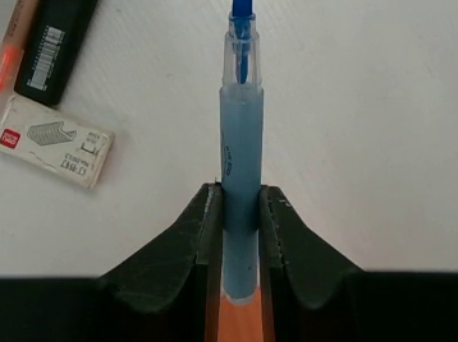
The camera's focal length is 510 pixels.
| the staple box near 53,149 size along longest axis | 5 centimeters |
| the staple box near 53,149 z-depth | 25 centimeters |
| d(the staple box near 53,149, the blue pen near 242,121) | 16 centimeters |
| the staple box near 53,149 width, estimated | 3 centimeters |
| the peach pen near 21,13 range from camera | 25 centimeters |
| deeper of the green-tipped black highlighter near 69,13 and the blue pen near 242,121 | the green-tipped black highlighter |
